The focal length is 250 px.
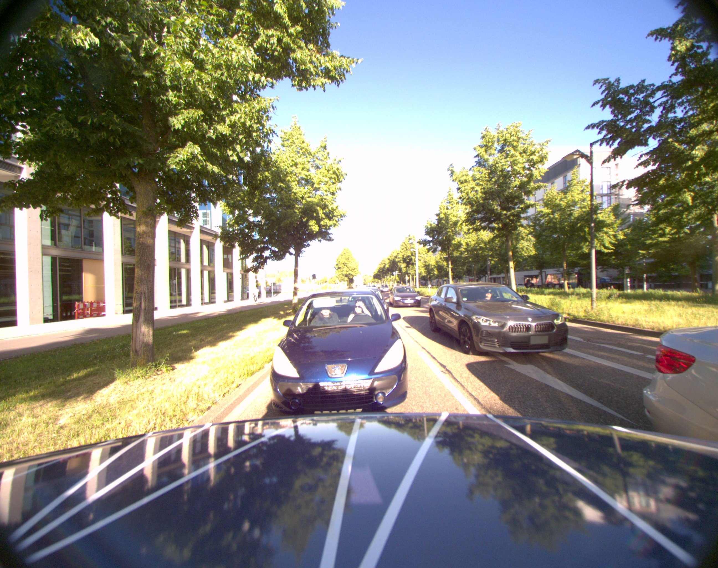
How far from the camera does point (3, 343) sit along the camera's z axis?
8.18 m

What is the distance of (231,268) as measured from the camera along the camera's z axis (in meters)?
31.9

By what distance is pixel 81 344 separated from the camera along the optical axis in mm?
8101

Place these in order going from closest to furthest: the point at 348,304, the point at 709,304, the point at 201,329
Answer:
the point at 348,304, the point at 201,329, the point at 709,304

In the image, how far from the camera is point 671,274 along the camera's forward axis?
138 ft

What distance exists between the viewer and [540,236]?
2586 centimetres

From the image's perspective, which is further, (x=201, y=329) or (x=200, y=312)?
(x=200, y=312)

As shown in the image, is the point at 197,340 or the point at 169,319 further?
the point at 169,319

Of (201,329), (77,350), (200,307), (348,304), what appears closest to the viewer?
(348,304)

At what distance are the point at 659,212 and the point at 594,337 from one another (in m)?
16.6

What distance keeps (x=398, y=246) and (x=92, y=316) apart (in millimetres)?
57054

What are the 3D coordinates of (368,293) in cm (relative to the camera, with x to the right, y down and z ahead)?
(36, 28, 1107)

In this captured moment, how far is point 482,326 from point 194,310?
68.8 feet

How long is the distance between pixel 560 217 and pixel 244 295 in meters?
37.3

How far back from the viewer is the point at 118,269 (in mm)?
15042

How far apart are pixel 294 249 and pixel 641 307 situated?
18.7 m

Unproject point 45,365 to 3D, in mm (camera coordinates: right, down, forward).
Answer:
(-7279, 1812, 5825)

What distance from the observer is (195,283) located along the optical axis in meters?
22.2

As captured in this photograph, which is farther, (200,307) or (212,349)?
(200,307)

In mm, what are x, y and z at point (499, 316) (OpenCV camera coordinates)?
(2717, 568, 4922)

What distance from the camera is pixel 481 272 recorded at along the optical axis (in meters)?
65.0

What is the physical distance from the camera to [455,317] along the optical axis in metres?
5.83

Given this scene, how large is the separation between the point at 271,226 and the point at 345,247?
42.2 m
